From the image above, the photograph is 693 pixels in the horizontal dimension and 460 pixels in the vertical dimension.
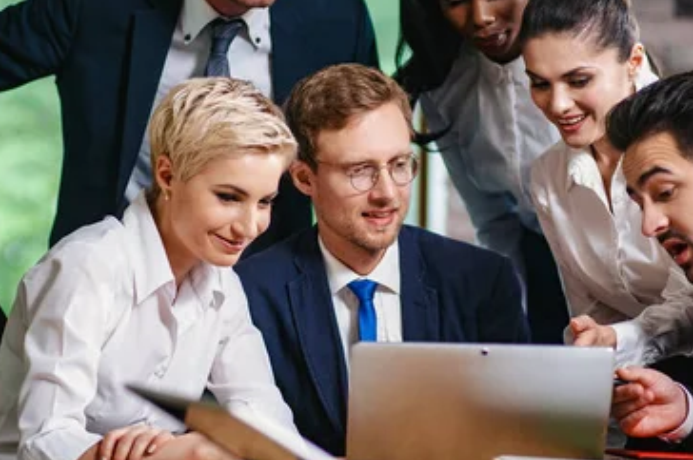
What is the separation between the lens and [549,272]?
315 centimetres

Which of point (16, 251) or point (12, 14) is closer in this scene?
point (12, 14)

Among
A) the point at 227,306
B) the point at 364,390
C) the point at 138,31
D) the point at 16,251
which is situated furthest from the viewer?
the point at 16,251

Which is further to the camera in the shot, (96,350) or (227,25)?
(227,25)

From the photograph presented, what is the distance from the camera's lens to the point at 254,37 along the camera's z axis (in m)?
2.89

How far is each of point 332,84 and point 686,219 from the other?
0.70m

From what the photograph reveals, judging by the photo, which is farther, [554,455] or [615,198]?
[615,198]

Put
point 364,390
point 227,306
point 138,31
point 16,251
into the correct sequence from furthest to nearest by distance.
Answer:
point 16,251
point 138,31
point 227,306
point 364,390

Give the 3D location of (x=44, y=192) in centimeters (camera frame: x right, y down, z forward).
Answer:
(-100, -12, 505)

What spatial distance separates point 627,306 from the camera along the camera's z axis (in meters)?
2.78

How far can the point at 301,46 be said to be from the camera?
9.59 ft

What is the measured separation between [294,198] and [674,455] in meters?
1.09

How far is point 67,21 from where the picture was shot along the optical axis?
9.51 feet

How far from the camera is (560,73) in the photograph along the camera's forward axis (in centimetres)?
262

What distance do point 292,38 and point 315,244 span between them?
1.69 feet

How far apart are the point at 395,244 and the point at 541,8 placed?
1.60ft

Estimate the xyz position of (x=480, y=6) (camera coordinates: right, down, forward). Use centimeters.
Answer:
(25, -42, 284)

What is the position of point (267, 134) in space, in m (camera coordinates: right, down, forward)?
(-0.12, -0.14, 2.28)

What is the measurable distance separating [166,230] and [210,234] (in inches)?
3.7

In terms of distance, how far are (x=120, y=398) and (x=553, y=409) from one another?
69cm

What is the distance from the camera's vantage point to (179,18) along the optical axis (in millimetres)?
2903

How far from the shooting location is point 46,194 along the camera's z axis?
5061 mm

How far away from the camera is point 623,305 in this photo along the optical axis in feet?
9.13
